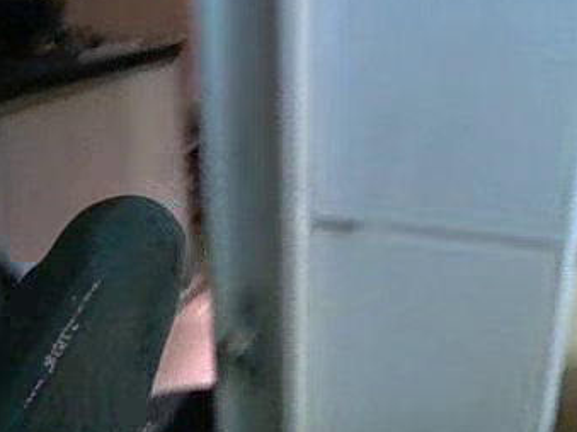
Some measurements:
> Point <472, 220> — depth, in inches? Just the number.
12.8
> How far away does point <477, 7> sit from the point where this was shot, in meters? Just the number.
0.289
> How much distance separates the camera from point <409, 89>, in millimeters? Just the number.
310
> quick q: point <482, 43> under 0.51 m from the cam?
yes
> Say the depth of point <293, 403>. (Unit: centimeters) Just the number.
38.5
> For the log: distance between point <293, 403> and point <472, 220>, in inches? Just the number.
5.7
